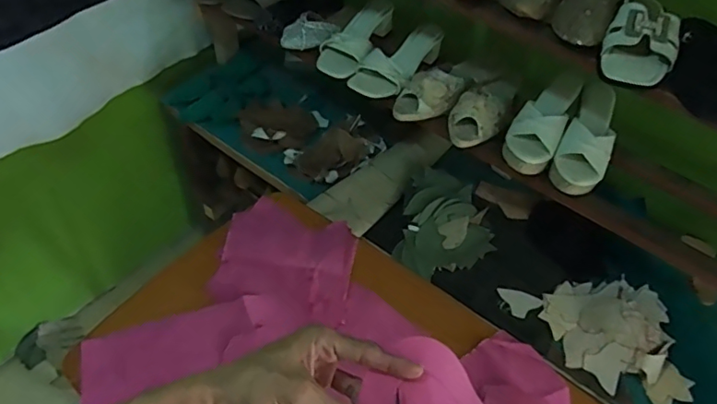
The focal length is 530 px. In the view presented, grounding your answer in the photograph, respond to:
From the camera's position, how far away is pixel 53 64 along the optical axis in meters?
1.097

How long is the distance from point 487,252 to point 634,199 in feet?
1.242

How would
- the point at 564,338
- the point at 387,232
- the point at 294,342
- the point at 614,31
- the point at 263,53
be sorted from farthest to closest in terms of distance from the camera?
the point at 263,53 > the point at 387,232 > the point at 564,338 > the point at 614,31 > the point at 294,342

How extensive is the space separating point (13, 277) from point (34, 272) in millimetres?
54

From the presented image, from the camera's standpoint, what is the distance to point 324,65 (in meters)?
1.022

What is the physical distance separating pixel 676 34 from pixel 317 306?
64.3cm

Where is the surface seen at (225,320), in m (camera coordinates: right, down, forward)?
(-0.208, 0.185, 0.831)

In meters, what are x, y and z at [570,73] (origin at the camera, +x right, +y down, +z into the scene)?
(0.380, -0.230, 0.951)

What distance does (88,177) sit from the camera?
133.9 centimetres

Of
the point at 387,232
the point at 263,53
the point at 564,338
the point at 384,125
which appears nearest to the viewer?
the point at 564,338

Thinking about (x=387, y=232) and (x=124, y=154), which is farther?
(x=124, y=154)

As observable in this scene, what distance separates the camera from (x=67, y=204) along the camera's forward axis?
134.9cm

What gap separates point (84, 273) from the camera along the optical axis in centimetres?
152.7

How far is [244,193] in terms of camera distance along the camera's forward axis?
4.746 feet

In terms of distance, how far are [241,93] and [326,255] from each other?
1.911 ft

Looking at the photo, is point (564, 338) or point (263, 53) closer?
point (564, 338)

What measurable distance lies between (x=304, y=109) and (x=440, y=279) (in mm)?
556

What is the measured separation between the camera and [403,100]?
95.3cm

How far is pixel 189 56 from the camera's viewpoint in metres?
1.393

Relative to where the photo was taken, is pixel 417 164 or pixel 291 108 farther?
pixel 291 108

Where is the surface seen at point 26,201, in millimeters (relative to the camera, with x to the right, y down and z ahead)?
(-778, -1, 1245)

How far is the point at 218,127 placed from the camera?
127.6 cm

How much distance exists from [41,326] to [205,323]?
95.6 cm
